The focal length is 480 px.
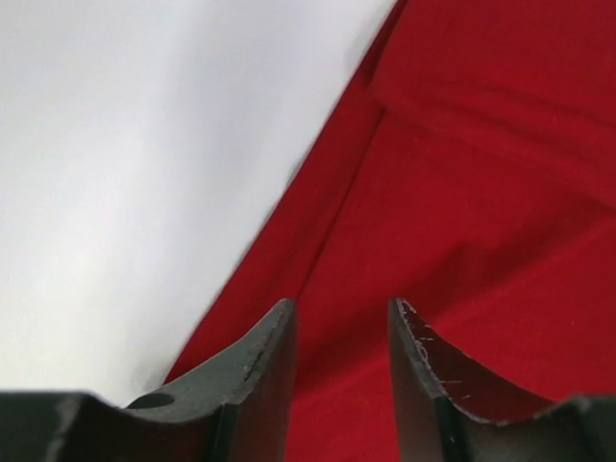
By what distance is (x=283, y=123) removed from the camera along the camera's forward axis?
25.0 cm

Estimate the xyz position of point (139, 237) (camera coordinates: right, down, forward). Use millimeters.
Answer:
(-88, 3, 258)

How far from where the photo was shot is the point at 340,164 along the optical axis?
0.25 metres

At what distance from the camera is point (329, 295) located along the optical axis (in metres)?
0.26

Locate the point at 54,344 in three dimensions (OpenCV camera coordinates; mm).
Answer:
(-138, 62, 269)

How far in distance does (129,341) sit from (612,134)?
290mm

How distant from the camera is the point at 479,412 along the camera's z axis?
0.204ft

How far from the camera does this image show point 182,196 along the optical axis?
255 mm

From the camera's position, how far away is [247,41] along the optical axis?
0.24 metres

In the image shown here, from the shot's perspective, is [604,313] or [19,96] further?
[604,313]

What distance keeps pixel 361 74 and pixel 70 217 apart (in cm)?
16.6

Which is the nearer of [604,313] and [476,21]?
[476,21]

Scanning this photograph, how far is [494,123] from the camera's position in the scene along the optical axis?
24.8cm

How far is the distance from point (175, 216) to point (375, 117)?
116mm

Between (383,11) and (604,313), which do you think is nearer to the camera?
(383,11)

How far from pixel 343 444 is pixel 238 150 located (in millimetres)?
186

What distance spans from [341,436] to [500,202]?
0.17 m

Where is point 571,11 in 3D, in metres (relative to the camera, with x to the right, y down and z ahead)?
(0.136, -0.114, 0.241)

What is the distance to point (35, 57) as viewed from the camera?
24.0 centimetres

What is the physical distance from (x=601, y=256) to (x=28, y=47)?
0.32 meters

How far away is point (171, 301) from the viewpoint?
10.48 inches
